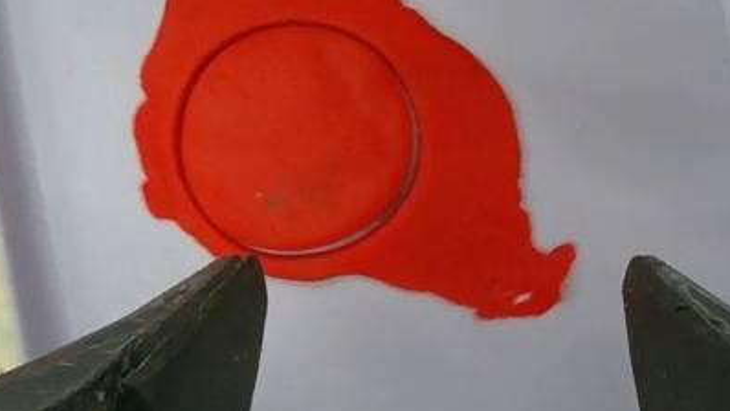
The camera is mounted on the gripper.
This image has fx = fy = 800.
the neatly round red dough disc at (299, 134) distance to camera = 222mm.
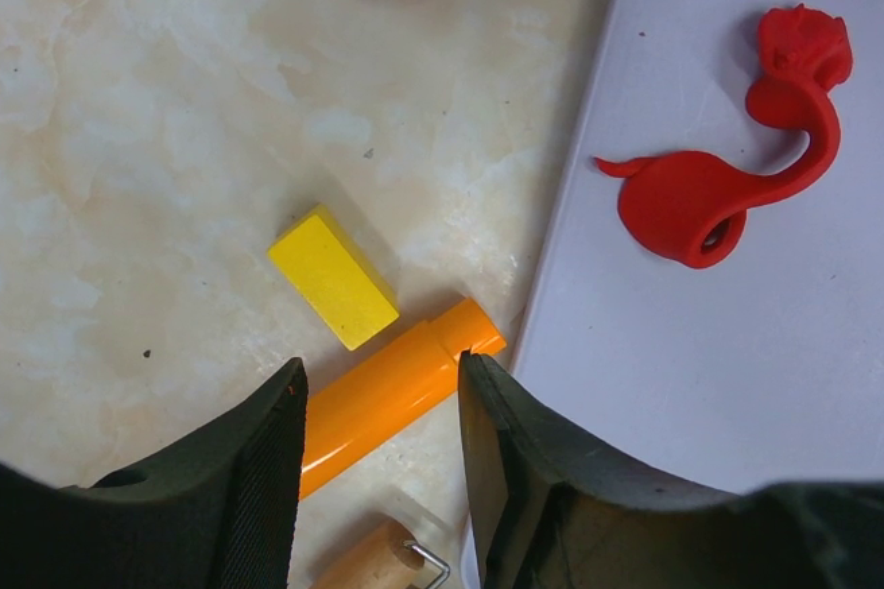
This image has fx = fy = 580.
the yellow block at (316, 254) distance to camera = 213mm.
